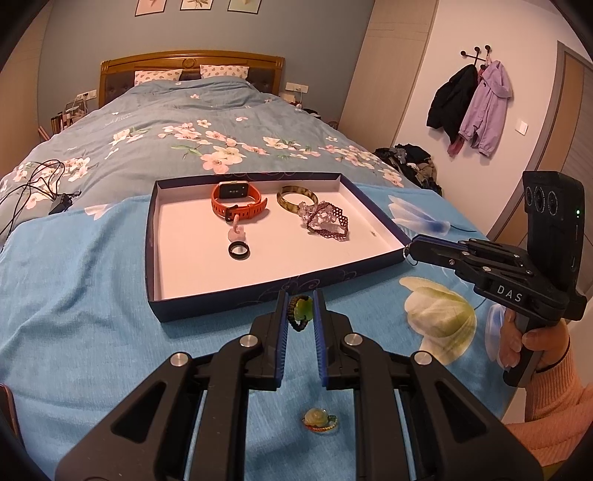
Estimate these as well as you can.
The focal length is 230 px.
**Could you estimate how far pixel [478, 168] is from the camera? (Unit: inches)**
Pixel [478, 168] sits about 46 in away.

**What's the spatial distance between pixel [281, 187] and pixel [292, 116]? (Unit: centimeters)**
Around 108 cm, point to point.

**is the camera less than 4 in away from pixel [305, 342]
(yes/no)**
no

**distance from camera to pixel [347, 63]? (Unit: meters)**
1.98 m, roughly.

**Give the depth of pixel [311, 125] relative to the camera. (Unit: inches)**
Close to 44 in.

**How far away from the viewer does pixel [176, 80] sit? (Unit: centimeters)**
136 cm or so.

